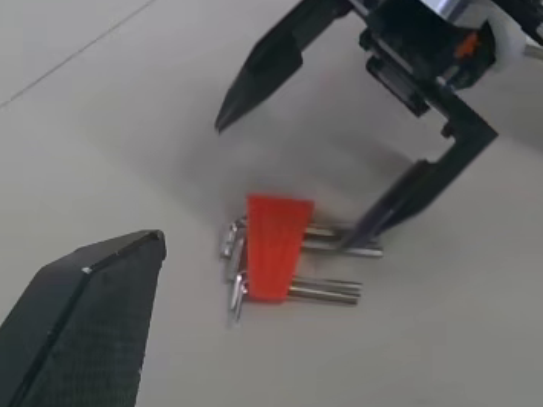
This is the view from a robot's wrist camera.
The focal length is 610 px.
Question: Note to self: check how much farther point (250, 334) is from the camera than point (465, 37).
A) 0.021m
B) 0.044m
C) 0.030m
Answer: B)

Question: Distance of point (439, 14) from the lens?
A) 1.663m
B) 0.206m
C) 0.413m
D) 0.829m
Answer: B)

Question: Compute the norm of the vector from point (250, 334) to point (259, 52).
A) 0.125m
B) 0.228m
Answer: A)

Question: Checking: how far is point (259, 52) from my camera right now?
A) 0.546m
B) 0.269m
C) 0.132m
Answer: B)

Question: What distance separates point (438, 169) from point (465, 37)?
A) 0.021m
B) 0.052m
C) 0.033m
Answer: B)

Question: What's the distance to point (262, 271) from the camera position?
A) 0.138m
B) 0.533m
C) 0.070m
D) 0.271m
Answer: D)

Question: Now find how far point (262, 271) is from point (274, 277).
Answer: 0.006m.

